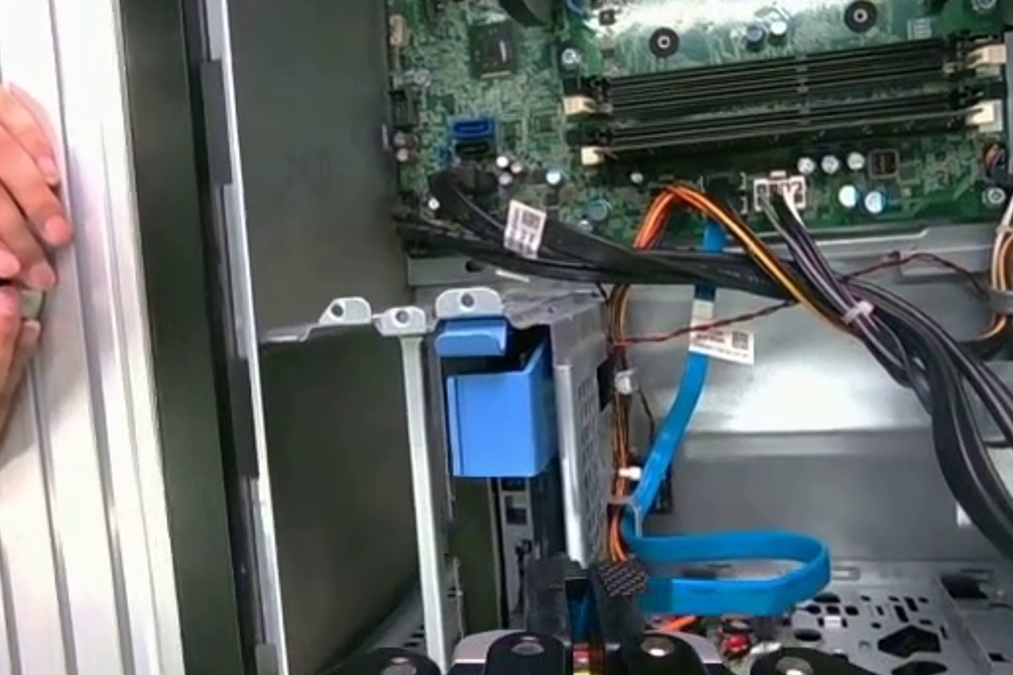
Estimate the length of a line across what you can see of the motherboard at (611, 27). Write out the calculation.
Real size ≈ 24.7 cm
Opposite edges: (389, 27), (1008, 27)
Size in pixels = 1008 − 389 = 619 px
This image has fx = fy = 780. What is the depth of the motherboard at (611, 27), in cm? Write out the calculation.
Distance = focal length × real size / size in pixels = 780 × 24.7 / 619 = 31.1 cm
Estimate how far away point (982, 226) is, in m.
0.301
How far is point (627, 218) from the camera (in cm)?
32.5
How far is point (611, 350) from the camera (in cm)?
27.3
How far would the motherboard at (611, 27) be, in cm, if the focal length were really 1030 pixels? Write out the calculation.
Distance = focal length × real size / size in pixels = 1030 × 24.7 / 619 = 41.1 cm
